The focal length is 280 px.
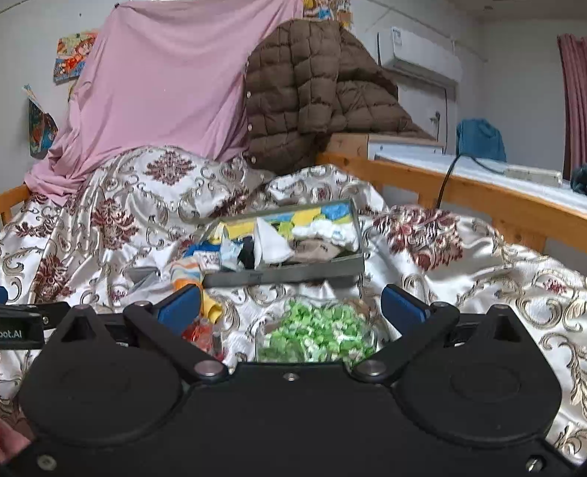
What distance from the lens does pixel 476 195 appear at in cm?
37.1

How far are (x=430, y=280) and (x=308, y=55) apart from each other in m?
0.770

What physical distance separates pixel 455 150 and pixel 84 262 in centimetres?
250.3

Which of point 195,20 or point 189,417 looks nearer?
point 189,417

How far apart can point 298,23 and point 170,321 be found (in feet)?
3.301

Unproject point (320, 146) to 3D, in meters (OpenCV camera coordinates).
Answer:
(0.088, -0.294, 0.860)

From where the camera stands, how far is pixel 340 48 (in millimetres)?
795

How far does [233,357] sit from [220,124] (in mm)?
1283

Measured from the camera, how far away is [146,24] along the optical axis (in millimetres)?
976

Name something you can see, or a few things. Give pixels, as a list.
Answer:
- tray (287, 274)
- green dish (317, 332)

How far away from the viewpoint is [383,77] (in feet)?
2.911

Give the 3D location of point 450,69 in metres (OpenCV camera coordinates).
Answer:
(1.135, -1.208, 1.489)

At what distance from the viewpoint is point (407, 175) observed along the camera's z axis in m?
0.519

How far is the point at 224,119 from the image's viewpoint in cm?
132.3

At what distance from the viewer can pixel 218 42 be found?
116.9cm

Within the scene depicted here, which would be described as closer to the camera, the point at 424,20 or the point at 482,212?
the point at 482,212

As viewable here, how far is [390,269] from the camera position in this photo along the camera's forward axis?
36.3cm

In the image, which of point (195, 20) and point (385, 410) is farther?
point (195, 20)
